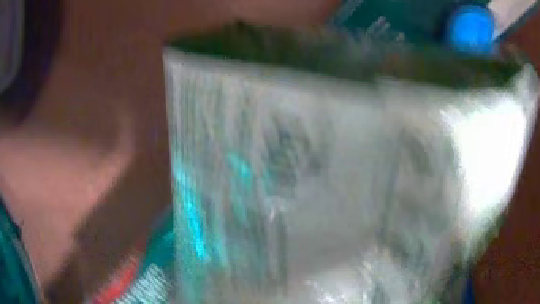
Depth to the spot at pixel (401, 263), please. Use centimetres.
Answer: around 8.1 cm
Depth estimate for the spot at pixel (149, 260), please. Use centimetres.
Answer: around 13.1 cm
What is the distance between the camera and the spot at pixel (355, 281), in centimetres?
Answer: around 8.3 cm
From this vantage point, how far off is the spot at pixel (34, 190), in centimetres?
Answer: around 15.1 cm
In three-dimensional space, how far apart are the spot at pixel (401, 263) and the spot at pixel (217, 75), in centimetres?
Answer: around 4.2 cm
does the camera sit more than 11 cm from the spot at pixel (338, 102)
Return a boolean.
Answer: false
